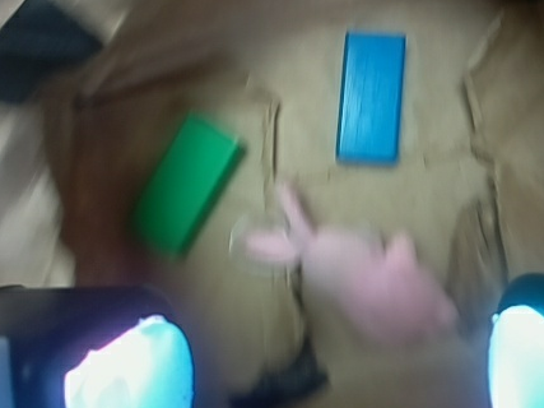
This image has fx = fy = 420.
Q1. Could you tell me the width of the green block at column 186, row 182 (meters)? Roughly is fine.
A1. 0.03 m

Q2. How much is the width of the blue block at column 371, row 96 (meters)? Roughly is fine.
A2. 0.03 m

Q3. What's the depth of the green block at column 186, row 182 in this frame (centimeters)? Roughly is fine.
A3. 20 cm

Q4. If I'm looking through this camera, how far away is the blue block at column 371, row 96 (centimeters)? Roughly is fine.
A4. 20 cm

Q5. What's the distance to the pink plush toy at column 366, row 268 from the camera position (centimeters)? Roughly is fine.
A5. 18 cm

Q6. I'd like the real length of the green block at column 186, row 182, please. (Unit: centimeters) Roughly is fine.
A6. 7 cm

